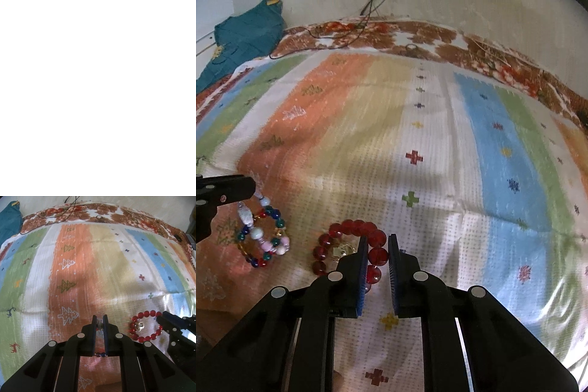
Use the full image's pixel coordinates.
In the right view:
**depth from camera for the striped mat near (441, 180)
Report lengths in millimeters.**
Approximately 192 mm.

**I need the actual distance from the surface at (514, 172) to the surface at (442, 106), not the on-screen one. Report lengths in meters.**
Looks like 0.150 m.

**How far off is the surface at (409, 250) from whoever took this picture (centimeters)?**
15.5 cm or so.

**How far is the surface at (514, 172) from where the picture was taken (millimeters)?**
It's roughly 219 mm from the lens.

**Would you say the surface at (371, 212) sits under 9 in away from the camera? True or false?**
true

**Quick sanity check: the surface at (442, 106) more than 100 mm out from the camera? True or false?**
true

